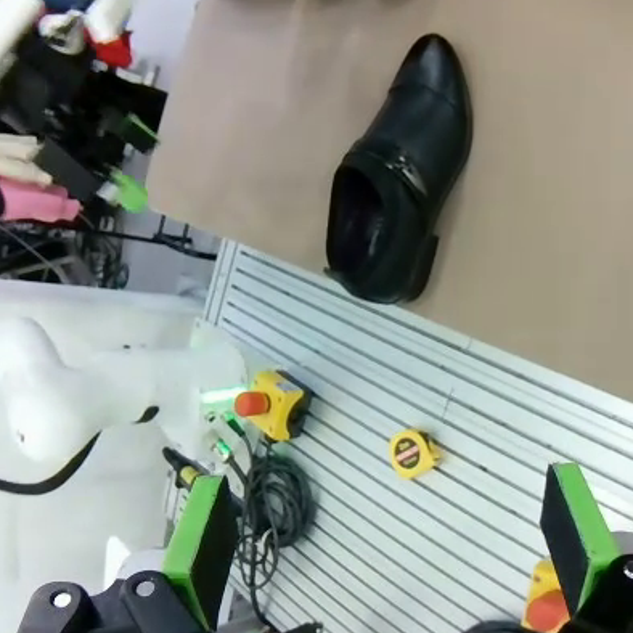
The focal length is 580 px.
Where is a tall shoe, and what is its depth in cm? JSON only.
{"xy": [396, 179], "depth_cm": 49.9}
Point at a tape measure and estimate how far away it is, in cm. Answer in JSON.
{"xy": [413, 452], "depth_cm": 71.2}
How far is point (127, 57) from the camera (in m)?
1.61
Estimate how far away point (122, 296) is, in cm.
200.9
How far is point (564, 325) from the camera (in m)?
0.48
